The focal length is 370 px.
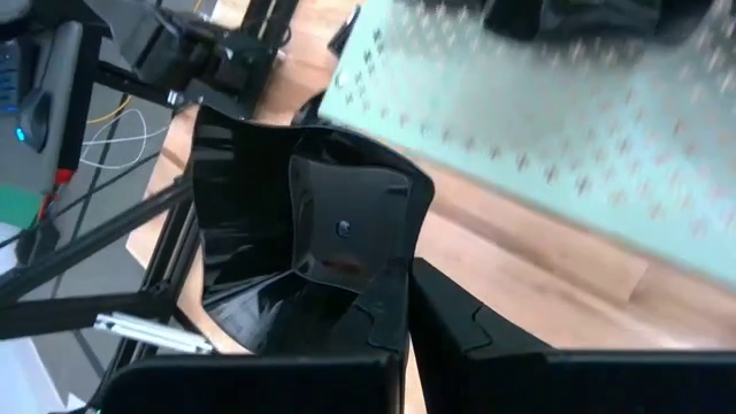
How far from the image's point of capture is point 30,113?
72.8 centimetres

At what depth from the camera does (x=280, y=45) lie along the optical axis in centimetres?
51.3

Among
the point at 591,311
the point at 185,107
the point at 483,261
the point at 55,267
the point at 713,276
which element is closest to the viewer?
the point at 713,276

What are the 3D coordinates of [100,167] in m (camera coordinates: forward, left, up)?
(2.412, 1.797, 0.261)

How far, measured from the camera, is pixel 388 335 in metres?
0.06

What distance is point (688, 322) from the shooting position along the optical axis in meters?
0.27

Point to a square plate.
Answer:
(301,242)

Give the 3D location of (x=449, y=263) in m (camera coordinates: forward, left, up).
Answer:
(0.370, -0.074, -0.056)

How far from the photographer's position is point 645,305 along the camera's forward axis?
0.29 metres

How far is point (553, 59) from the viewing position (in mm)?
199

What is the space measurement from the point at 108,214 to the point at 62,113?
186.6 cm

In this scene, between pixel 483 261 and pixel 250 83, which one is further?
pixel 250 83

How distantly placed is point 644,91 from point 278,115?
0.43m

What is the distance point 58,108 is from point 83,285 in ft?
6.54

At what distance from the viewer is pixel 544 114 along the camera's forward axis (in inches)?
7.80

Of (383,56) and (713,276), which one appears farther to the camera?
(383,56)

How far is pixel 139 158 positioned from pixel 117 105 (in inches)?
20.42

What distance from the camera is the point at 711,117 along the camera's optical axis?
0.16 m
